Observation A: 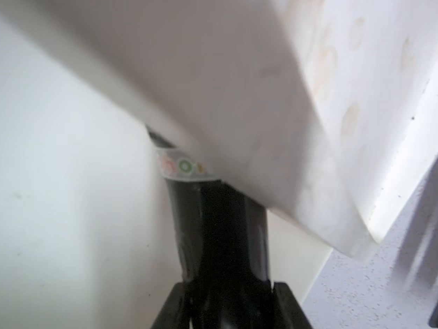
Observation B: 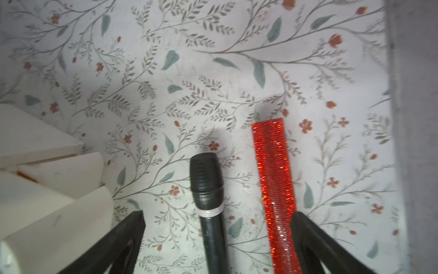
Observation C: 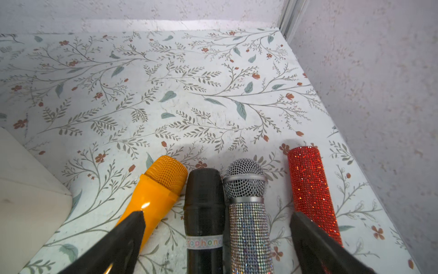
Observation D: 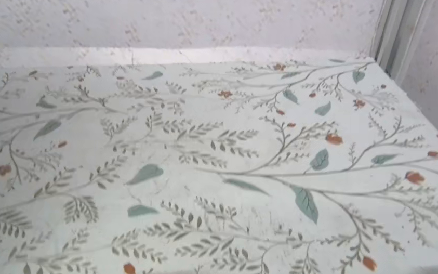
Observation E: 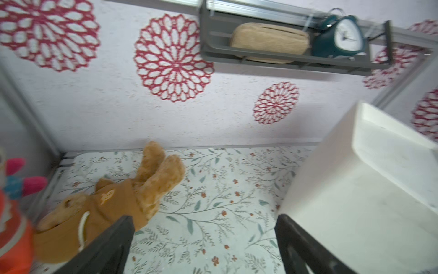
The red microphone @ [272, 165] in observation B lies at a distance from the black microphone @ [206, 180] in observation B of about eight centimetres.
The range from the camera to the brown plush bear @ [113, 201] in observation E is thirty-two centimetres.
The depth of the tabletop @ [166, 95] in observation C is twenty-seven centimetres.
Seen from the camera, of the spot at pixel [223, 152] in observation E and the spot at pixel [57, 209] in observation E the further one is the spot at pixel [223, 152] in observation E.
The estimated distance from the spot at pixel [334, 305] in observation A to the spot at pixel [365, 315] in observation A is seven centimetres.
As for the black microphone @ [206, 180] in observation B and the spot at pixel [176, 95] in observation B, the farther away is the spot at pixel [176, 95] in observation B.
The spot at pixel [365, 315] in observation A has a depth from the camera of fifty-one centimetres.
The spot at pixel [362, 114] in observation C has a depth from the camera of twenty-seven centimetres.
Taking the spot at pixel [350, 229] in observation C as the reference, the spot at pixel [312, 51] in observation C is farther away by eighteen centimetres.
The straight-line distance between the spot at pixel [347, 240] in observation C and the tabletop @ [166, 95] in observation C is thirty-two centimetres.
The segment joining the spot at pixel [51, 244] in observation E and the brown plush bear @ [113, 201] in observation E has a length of eleven centimetres.
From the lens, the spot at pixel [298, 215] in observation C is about nine centimetres away.
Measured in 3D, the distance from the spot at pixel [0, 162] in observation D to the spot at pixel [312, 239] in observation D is twenty-six centimetres.
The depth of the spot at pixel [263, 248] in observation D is twenty-three centimetres.
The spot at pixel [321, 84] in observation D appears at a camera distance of forty-one centimetres.
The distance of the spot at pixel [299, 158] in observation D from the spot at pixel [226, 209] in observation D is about nine centimetres.
